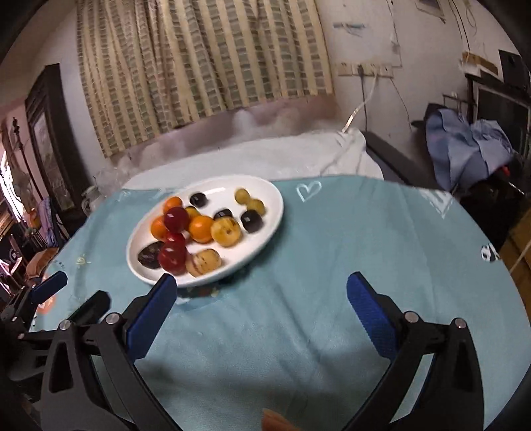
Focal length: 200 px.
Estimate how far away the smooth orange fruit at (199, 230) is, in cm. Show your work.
True span ≈ 3.9 cm
Endpoints: (199, 242), (201, 215)
Apparent span = √((201 - 199)² + (242 - 215)²) = 27 px
Distance from the camera = focal length × true span / apparent span = 200 × 3.9 / 27 = 28.9 cm
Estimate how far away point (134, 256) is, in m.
0.267
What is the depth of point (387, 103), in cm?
85.9
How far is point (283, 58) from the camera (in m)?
0.685
